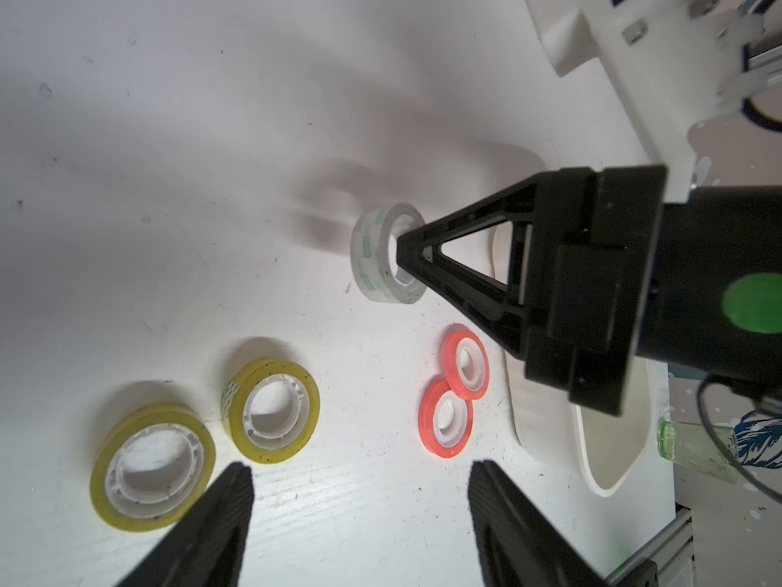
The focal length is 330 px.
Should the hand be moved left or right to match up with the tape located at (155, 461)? left
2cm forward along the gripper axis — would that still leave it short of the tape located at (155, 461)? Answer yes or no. yes
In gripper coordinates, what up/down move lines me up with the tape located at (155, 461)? 4.9cm down
